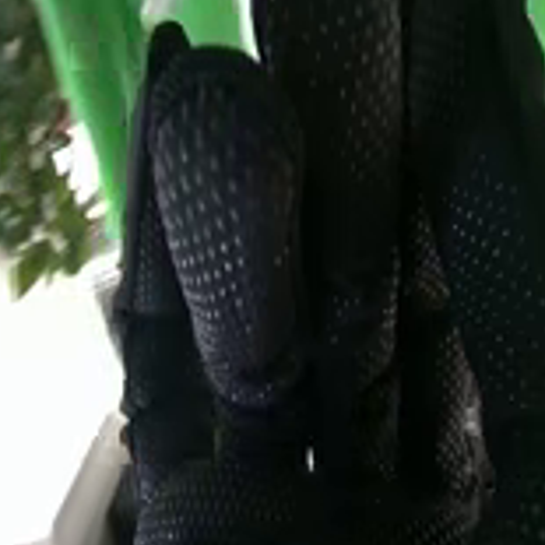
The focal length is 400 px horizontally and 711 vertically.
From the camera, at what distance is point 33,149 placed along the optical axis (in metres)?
2.37

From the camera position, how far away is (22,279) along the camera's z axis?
2.52 meters

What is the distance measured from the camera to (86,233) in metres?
2.49

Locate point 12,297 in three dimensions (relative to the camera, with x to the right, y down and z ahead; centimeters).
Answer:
(-160.8, 8.9, 255.9)

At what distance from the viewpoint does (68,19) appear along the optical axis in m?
1.26

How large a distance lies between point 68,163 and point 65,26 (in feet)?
4.16

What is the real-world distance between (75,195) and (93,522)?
172.3 cm

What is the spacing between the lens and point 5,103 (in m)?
2.32

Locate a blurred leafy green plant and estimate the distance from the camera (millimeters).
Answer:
(12, 114), 2328 millimeters

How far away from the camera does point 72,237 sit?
2.48 m

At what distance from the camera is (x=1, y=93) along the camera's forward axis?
2.31m

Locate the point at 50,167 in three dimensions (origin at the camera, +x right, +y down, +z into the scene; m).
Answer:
(-1.283, -0.343, 2.400)

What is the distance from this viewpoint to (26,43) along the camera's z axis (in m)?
2.26
